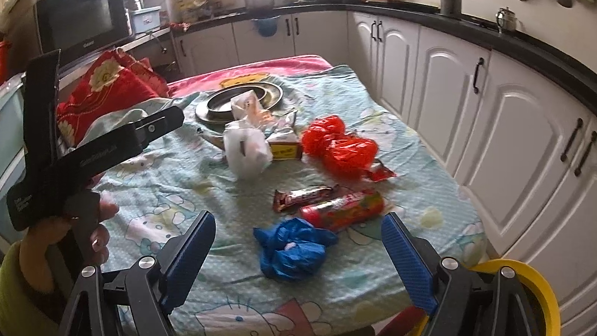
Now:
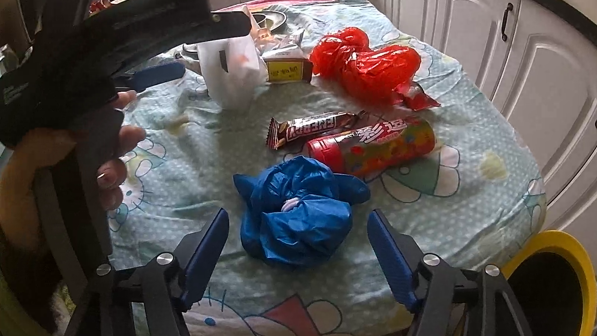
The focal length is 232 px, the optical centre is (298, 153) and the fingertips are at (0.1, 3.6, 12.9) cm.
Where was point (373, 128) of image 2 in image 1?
[341, 199]
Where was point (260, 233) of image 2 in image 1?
[272, 262]
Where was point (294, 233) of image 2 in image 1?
[292, 261]
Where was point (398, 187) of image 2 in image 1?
[357, 235]
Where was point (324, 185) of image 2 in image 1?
[310, 236]
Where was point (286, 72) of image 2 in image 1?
[284, 152]
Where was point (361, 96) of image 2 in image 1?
[336, 174]
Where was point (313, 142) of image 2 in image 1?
[303, 209]
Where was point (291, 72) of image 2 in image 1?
[287, 152]
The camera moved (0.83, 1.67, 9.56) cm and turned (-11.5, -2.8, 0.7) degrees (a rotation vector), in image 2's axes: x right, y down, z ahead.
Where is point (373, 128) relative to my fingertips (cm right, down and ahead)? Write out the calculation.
Same point in image 1: (341, 199)
Lens distortion: too large to triangulate
Depth ≈ 15.2 cm
Right of the camera ≈ 5.1 cm
Down from the camera ≈ -1.7 cm
From the fingertips = (right, down, depth) - fingertips = (5.1, -1.7, 15.2) - (0.1, 3.6, 12.9) = (5.0, -5.3, 2.3) cm
Between the fingers? no
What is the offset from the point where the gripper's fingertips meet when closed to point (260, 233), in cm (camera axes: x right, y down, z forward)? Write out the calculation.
Same point in image 1: (272, 262)
Lens distortion: small
Without the rotation = (272, 262) rotated by (11.5, 2.8, -0.7) degrees = (286, 209)
Parallax in x = 286 - 260 = 26 px
Pixels from centre = 286 - 298 = -12 px
Depth = (focal length × move right - pixels from centre × move ahead) / parallax = (232 × 0.83 - (-12) × 9.56) / 26 = (192.56 - (-114.72)) / 26 = 307.28 / 26 = 11.8 cm
Right of the camera ≈ -2.1 cm
Down from the camera ≈ 4.2 cm
From the fingertips = (right, down, depth) - fingertips = (-2.1, 4.2, 11.8) - (0.1, 3.6, 12.9) = (-2.2, 0.6, -1.1) cm
Between the fingers? maybe
